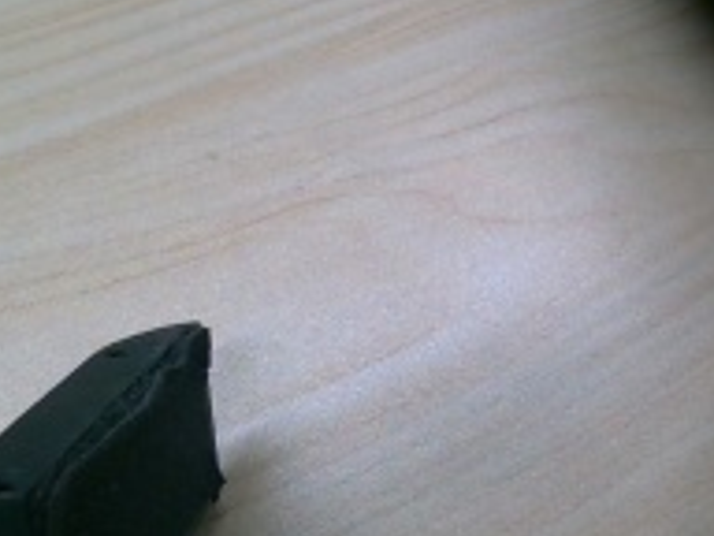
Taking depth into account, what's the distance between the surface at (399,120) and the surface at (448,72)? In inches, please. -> approximately 0.5 in
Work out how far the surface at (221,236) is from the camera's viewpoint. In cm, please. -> approximately 12.8 cm
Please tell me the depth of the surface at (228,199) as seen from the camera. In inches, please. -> approximately 5.2 in
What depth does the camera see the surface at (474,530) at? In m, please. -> approximately 0.099 m
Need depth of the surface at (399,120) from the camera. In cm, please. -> approximately 13.7 cm
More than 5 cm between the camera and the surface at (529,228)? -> yes
